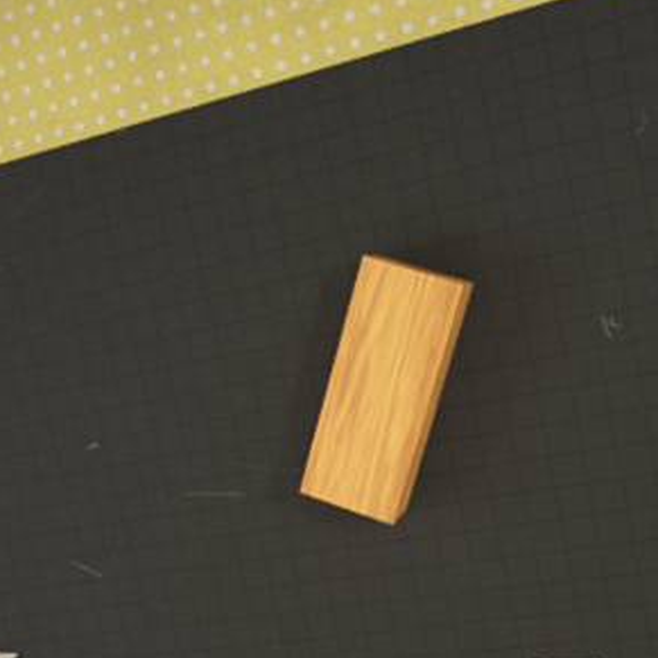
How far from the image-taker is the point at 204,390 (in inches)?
15.42

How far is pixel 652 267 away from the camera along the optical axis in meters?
0.340

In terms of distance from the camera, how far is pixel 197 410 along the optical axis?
0.393 m

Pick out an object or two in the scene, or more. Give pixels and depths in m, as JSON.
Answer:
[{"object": "block", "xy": [385, 387], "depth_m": 0.346}]

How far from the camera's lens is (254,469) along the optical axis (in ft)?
1.272

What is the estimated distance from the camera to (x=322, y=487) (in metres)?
0.355

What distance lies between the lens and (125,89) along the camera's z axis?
394 mm
